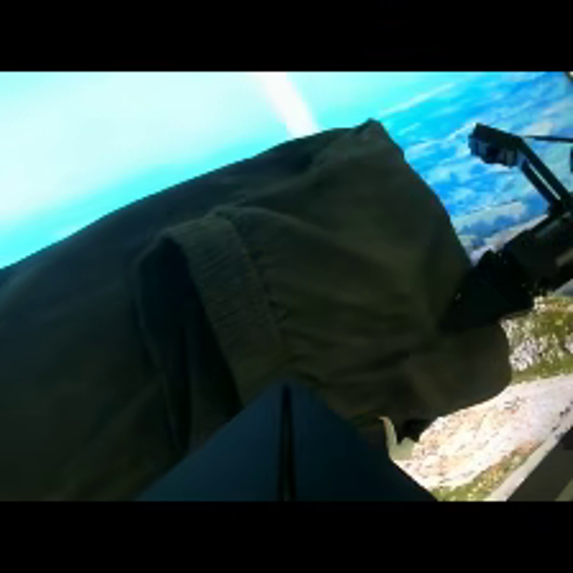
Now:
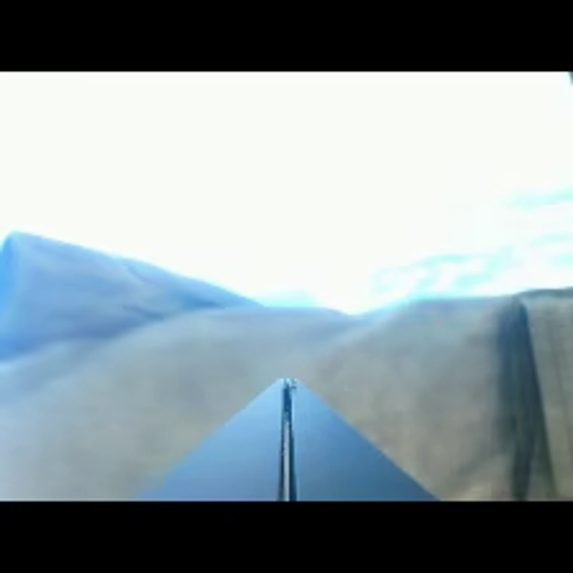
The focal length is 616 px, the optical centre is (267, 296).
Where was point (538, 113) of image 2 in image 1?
out of view
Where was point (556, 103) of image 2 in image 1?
out of view
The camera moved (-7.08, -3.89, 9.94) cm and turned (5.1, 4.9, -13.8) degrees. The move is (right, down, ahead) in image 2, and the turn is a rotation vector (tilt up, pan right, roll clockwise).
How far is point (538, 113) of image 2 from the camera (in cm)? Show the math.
Match in image 1: out of view, so can't triangulate
Estimated depth ≈ 72.1 cm
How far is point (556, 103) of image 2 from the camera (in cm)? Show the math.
Match in image 1: out of view, so can't triangulate
Estimated depth ≈ 74.9 cm
